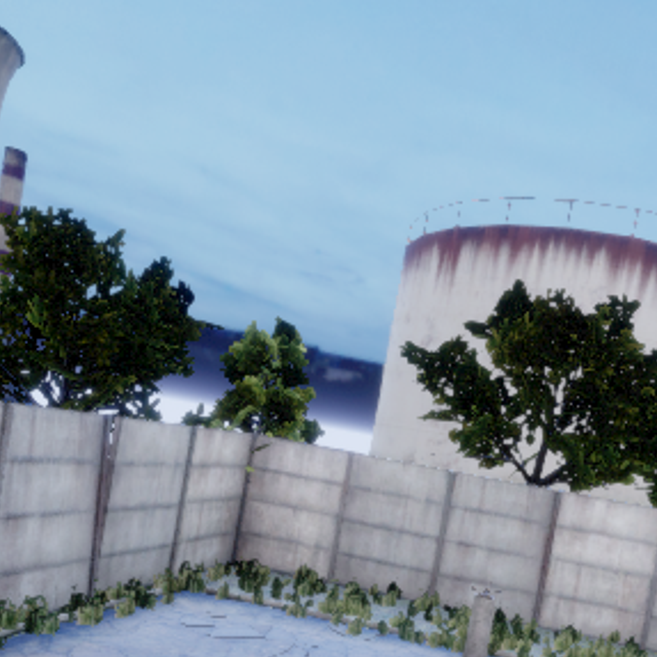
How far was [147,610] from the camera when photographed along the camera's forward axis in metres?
15.0

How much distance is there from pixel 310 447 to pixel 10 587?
9120 millimetres

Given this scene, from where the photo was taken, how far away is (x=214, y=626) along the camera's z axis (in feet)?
46.9

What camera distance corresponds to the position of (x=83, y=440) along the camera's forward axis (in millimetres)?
14895

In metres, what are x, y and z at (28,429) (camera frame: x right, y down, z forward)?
(-4.94, 1.89, 13.57)

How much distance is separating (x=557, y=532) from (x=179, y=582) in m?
9.46

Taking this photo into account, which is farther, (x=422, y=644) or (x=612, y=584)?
(x=612, y=584)

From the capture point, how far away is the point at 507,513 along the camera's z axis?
1850 centimetres

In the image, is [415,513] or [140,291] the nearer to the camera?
[415,513]

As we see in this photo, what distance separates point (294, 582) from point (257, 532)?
9.34ft

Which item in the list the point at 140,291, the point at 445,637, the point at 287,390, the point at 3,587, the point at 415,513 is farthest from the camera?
the point at 287,390

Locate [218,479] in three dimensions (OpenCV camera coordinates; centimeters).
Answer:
(-276, 407, 1955)

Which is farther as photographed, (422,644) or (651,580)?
(651,580)

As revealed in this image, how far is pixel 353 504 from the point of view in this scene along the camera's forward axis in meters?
19.9

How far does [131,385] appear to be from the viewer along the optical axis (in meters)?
21.2

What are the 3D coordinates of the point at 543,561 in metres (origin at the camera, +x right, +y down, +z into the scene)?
(5.64, 6.17, 17.99)

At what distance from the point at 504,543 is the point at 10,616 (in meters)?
11.5

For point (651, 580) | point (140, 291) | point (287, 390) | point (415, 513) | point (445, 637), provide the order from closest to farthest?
point (445, 637)
point (651, 580)
point (415, 513)
point (140, 291)
point (287, 390)

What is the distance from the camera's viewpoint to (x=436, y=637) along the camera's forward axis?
14.7 m

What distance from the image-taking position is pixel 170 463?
56.9 ft

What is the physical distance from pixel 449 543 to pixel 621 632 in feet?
16.9

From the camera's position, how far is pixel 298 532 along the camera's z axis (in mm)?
20363

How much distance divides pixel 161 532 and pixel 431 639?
6.67m
